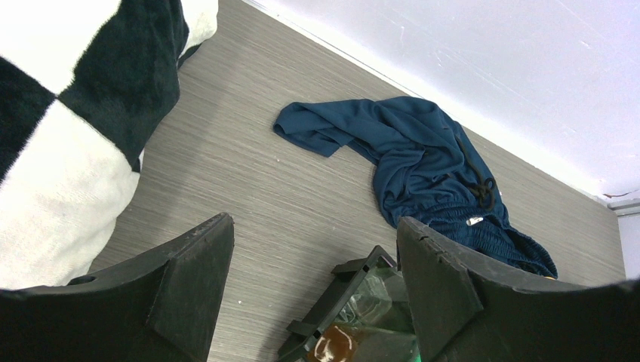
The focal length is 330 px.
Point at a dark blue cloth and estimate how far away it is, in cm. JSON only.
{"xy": [396, 130], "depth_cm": 50.7}
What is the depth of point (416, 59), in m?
0.556
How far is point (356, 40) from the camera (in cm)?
54.6
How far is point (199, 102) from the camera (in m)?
0.426
